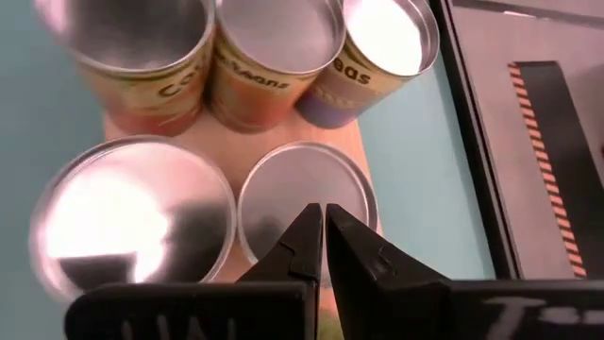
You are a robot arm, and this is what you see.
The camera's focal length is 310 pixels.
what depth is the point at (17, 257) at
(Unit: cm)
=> 20.8 centimetres
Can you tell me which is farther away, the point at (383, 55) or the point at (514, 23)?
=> the point at (514, 23)
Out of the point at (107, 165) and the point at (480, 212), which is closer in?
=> the point at (107, 165)
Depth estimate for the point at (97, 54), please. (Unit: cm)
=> 12.1 centimetres
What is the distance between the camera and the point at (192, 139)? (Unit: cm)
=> 22.4 centimetres
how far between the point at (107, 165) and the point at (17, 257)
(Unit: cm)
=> 16.7 centimetres
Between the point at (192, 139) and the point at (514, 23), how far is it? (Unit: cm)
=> 225.6 centimetres
